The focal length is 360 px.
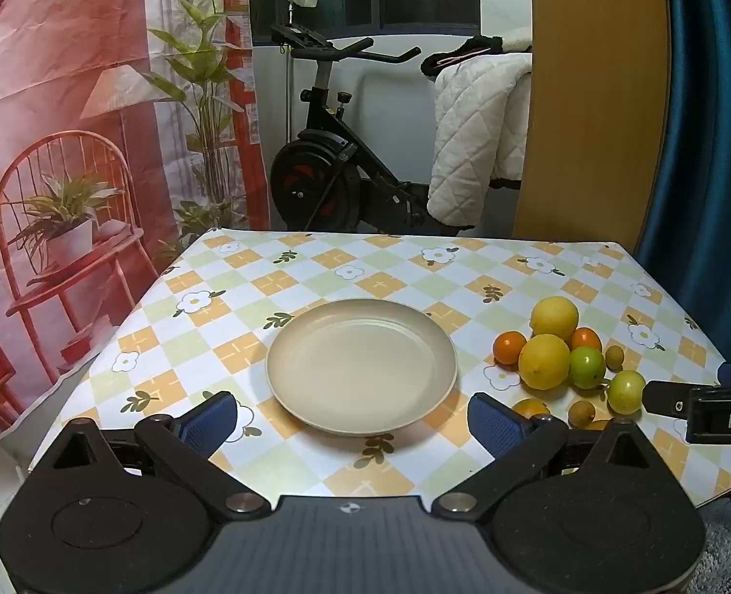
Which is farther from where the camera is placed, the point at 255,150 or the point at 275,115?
the point at 275,115

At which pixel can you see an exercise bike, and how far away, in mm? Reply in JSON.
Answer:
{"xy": [330, 166], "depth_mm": 1335}

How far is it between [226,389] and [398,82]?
55.89 inches

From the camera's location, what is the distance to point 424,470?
0.933 ft

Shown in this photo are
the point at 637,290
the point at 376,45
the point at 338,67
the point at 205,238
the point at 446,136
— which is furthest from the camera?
the point at 338,67

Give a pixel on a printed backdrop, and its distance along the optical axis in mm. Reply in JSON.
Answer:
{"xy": [68, 152], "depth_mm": 601}

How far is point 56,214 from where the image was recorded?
2.056 feet

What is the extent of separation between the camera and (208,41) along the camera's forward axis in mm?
817

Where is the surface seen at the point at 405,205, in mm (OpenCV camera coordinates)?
(144, -323, 1253)

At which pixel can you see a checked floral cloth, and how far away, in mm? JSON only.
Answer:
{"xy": [310, 273], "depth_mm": 555}

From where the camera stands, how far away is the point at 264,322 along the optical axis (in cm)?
45.6

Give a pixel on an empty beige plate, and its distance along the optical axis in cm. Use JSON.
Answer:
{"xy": [361, 365], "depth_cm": 38.6}

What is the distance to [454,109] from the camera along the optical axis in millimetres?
881

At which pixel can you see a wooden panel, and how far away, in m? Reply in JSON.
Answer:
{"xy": [592, 113], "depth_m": 0.579}

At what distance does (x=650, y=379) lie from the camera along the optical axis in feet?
1.128

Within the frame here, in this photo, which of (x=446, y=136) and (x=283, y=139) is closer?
(x=446, y=136)

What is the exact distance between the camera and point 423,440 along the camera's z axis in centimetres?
31.1

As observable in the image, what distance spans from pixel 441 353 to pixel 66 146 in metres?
0.930

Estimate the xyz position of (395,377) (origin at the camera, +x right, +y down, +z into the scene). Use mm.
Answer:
(32, 84, 371)

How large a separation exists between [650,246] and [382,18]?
1.434 m

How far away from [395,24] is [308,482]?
1.729 metres

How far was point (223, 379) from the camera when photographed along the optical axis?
0.371 meters
